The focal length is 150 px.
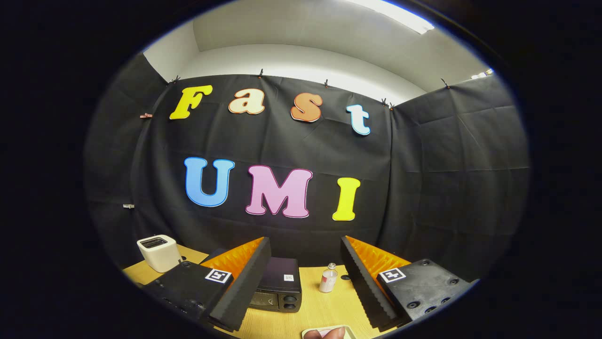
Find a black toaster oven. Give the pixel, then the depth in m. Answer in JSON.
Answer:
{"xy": [278, 288], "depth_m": 0.328}

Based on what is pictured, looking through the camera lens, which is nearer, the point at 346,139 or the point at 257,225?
the point at 257,225

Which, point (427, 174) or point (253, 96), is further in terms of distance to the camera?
point (253, 96)

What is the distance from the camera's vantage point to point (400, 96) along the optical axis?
5.181 ft

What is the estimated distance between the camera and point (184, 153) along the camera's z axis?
2.470ft

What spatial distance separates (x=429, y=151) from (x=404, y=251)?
736 millimetres

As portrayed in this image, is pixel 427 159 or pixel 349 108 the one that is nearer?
pixel 427 159

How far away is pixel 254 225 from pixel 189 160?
0.62 meters

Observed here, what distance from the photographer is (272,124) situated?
2.887 feet

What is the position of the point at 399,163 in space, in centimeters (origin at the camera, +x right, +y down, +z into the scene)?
(67.0, -10.3, 95.8)

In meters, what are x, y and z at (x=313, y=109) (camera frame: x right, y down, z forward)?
(0.054, -0.516, 0.959)

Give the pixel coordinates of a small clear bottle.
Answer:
(328,278)

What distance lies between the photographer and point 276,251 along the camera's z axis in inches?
31.81

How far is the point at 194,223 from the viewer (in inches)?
28.55

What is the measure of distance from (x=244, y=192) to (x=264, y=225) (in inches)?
9.46

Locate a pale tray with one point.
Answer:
[349,334]

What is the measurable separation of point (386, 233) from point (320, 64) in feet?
6.84

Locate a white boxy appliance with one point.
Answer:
[158,253]

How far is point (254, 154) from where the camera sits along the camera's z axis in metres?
0.85

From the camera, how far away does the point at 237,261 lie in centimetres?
9.3

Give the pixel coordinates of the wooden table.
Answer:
(319, 308)

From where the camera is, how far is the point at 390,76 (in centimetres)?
164.0
